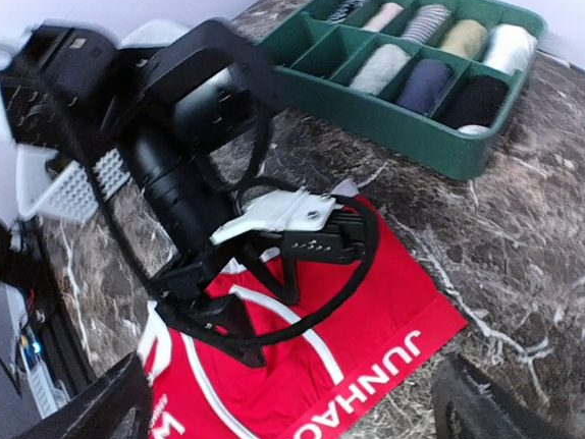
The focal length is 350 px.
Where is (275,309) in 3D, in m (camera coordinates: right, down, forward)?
(-0.016, 0.083, 0.316)

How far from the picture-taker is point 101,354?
0.359 metres

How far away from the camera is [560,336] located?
22.7cm

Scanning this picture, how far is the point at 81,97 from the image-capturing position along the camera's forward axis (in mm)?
160

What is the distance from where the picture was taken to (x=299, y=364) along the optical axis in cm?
28.2

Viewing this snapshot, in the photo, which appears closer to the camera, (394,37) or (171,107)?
(171,107)

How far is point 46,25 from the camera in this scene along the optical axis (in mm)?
166

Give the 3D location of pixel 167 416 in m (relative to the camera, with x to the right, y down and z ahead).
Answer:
(-0.125, 0.198, 0.299)

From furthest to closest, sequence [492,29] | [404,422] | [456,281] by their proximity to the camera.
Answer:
[492,29], [456,281], [404,422]

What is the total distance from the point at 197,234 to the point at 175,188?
0.109 ft

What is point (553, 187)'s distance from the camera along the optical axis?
28.5 cm

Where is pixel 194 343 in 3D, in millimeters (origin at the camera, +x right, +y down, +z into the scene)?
(-98, 125, 326)

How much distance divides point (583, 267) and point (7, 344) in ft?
2.542

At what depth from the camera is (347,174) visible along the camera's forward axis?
1.212 ft

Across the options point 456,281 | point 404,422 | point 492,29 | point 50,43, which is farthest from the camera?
point 492,29

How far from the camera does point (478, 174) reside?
1.021ft

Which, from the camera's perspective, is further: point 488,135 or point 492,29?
point 492,29

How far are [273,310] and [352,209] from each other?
0.487ft

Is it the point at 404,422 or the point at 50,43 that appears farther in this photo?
the point at 404,422

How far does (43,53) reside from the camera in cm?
15.6

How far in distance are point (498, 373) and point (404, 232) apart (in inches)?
6.16

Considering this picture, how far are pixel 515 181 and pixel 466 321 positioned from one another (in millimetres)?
152

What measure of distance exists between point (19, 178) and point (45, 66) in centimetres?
39.2
